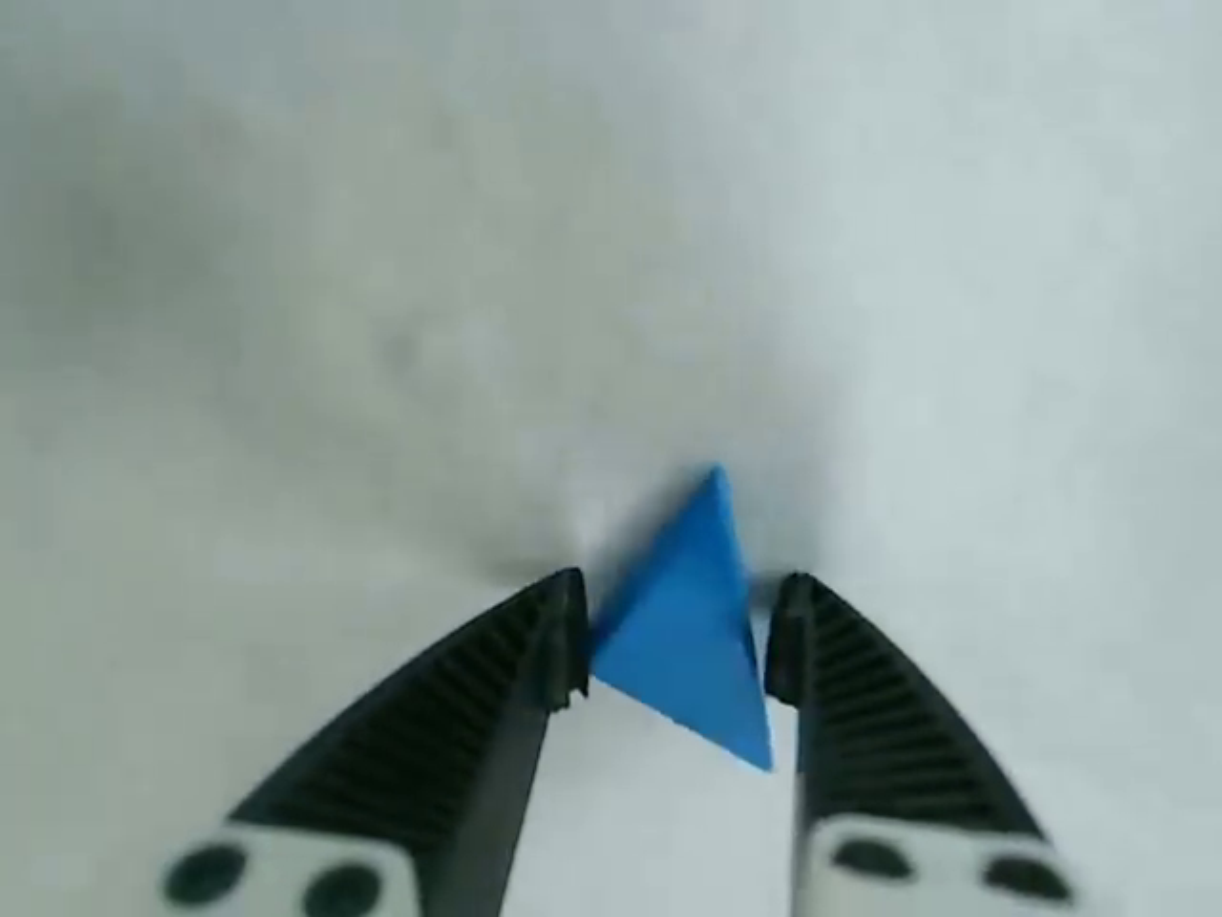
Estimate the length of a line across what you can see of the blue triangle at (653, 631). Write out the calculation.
True size ~ 2.3 cm
Endpoints: (592, 641), (748, 617)
Size in pixels = sqrt((748 - 592)**2 + (641 - 617)**2) = 158 px
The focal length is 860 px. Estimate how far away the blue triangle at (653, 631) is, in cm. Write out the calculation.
Depth = focal length * true size / size in pixels = 860 * 2.3 / 158 = 12.5 cm
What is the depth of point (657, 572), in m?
0.12
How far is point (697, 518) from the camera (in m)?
0.12
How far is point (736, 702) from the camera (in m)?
0.12
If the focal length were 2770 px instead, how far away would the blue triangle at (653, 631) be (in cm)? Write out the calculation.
Depth = focal length * true size / size in pixels = 2770 * 2.3 / 158 = 40.3 cm
